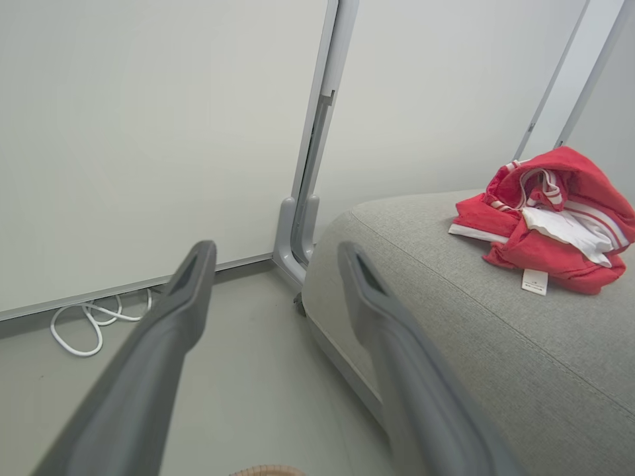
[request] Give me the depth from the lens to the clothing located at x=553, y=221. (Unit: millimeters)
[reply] Approximately 411 millimeters.
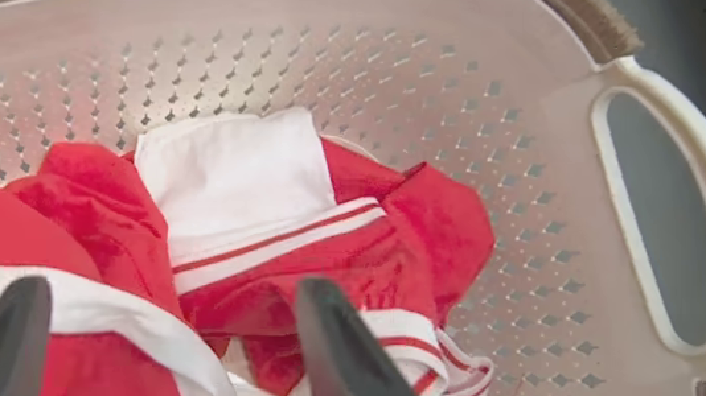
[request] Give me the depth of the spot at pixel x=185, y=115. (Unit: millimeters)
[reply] Approximately 296 millimeters.
